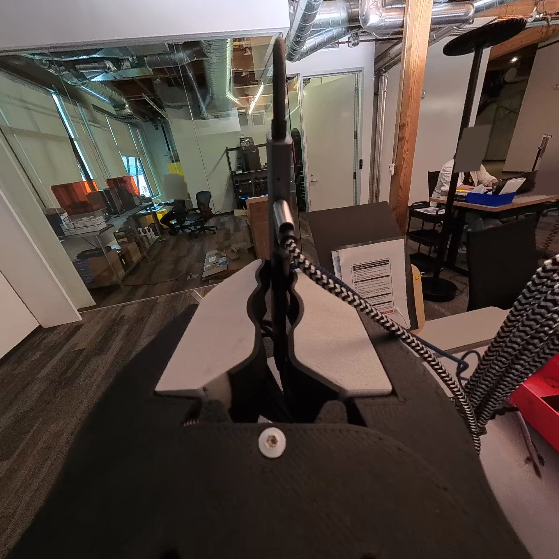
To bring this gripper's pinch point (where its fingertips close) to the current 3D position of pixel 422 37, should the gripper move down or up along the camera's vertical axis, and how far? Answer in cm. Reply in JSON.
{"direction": "up", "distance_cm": 241.2}

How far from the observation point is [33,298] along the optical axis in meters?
2.540

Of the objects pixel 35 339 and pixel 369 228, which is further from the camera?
pixel 35 339

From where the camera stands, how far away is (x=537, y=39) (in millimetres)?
4838

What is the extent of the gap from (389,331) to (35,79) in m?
5.704

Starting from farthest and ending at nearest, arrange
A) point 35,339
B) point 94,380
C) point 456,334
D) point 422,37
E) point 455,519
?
point 35,339
point 422,37
point 94,380
point 456,334
point 455,519

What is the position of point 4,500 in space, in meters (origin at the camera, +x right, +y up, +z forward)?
(-1.426, -1.145, 1.216)

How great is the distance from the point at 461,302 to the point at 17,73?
237.02 inches

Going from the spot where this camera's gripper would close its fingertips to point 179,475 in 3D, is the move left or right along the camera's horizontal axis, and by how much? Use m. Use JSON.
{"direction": "left", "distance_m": 0.019}

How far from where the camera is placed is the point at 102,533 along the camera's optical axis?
3.9cm

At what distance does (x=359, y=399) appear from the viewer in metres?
0.062

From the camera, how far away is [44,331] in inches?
104.26

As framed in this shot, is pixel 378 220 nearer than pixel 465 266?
Yes

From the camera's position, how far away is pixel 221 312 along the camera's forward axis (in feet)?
0.297

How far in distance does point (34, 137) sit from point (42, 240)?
1.897 m

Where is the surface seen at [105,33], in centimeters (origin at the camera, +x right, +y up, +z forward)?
(-141.0, 198.7, 189.7)

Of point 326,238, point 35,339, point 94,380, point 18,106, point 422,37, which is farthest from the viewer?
point 18,106

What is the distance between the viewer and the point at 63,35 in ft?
6.091

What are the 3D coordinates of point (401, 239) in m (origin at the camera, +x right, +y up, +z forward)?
(0.366, 0.119, 0.703)

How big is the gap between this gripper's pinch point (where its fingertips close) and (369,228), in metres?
0.665

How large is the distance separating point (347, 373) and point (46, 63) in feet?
14.947

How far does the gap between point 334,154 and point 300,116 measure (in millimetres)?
1008

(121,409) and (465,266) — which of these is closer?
(121,409)

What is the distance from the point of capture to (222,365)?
70 millimetres

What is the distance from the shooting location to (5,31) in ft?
5.865

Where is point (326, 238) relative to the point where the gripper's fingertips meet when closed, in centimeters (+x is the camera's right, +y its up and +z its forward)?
(14.4, 11.5, 57.0)

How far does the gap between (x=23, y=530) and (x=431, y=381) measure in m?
1.985
